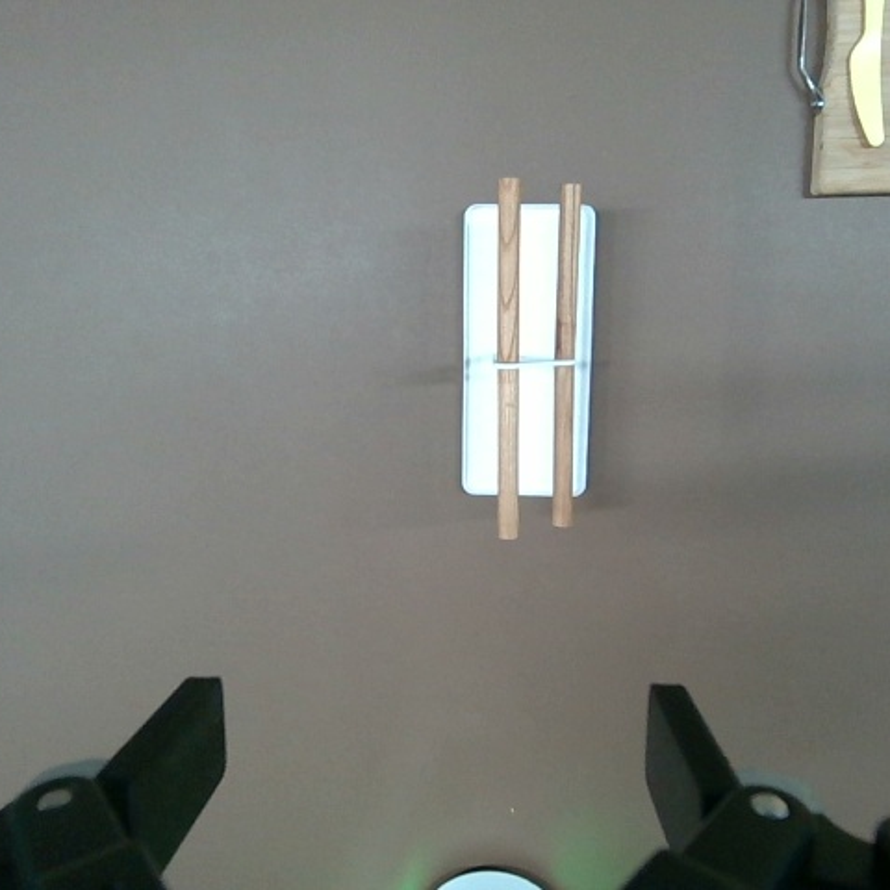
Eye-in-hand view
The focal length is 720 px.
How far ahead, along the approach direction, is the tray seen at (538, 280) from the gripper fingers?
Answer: Roughly 396 millimeters ahead of the tips.
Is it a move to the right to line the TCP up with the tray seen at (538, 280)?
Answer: yes
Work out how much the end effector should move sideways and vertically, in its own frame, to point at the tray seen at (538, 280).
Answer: Shift 52 millimeters right and 159 millimeters up.
